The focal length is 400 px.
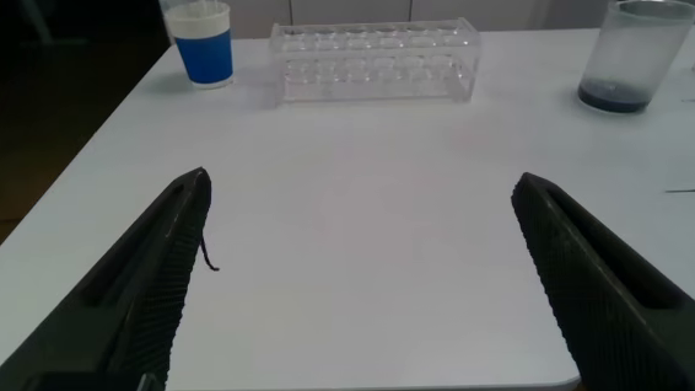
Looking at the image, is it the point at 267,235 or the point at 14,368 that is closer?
the point at 14,368

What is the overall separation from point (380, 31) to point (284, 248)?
0.317 meters

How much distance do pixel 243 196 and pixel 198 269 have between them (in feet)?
0.282

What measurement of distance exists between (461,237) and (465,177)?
78 mm

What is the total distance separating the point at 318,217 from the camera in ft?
1.081

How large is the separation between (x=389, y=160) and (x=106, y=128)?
0.322m

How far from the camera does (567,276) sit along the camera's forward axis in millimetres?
92

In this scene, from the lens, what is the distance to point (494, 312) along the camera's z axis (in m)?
0.262

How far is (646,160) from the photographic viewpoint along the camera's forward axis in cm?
39.5

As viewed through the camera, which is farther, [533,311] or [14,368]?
[533,311]

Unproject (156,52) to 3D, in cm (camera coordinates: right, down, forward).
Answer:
(-129.0, -96.6, 259.9)

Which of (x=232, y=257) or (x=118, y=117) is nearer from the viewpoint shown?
(x=232, y=257)

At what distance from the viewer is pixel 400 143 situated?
1.361 ft

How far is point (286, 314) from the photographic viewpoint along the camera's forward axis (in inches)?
10.19

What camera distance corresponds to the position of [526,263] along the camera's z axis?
0.294 metres

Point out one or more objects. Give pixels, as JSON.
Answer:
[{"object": "beaker", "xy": [639, 53]}]

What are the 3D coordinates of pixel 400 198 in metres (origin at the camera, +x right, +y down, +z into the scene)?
(0.046, 0.003, 0.349)

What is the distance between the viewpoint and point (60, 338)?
0.202 feet
